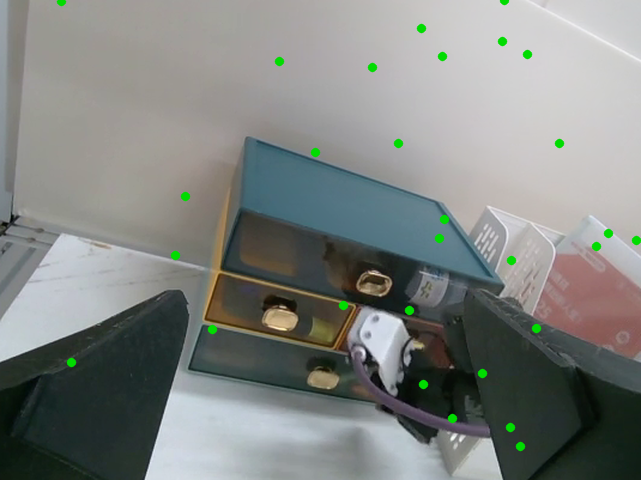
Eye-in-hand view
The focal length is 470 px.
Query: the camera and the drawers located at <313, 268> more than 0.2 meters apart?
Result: Yes
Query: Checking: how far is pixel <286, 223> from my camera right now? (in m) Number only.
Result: 0.475
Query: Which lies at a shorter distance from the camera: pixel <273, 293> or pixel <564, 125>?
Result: pixel <273, 293>
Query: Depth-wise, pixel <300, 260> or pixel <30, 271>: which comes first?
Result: pixel <300, 260>
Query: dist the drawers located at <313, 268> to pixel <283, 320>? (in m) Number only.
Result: 0.069
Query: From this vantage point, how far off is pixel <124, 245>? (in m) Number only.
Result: 0.759
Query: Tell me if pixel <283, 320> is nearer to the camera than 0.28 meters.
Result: No
